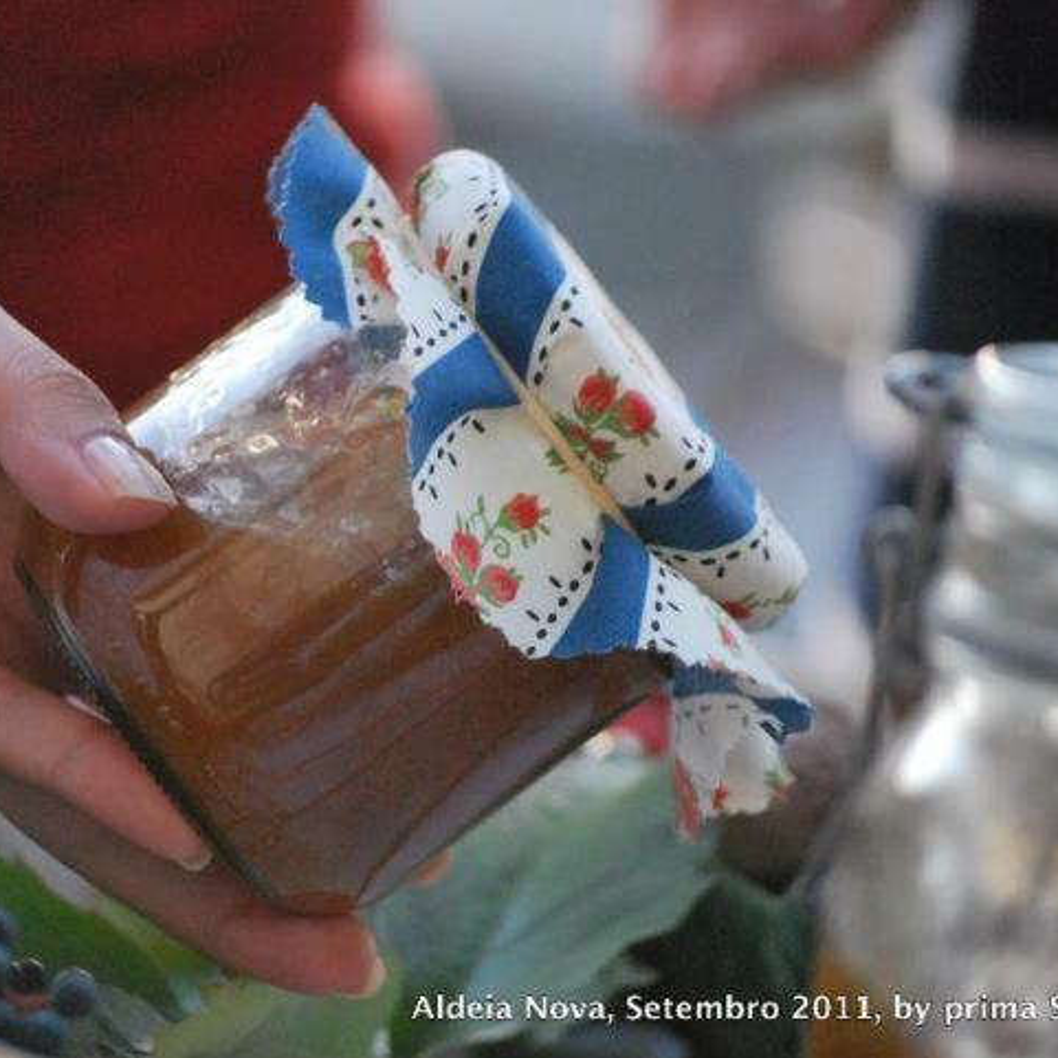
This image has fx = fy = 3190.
Input: Please report the distance between the lens and the glass jar located at x=306, y=625.
1) 72 cm 2) 43 cm
Output: 2
Input: depth of the green leaf located at x=5, y=887
1) 68 cm 2) 46 cm 3) 31 cm 4) 21 cm
Output: 2
Input: Camera distance of the floral fabric cover located at x=509, y=471?
1) 43 cm 2) 83 cm
Output: 1
Input: Roughly how far is the green leaf located at x=5, y=887 from the floral fabric cover located at x=509, y=471 in the actual scene?
1) 3 cm 2) 10 cm 3) 5 cm
Output: 2
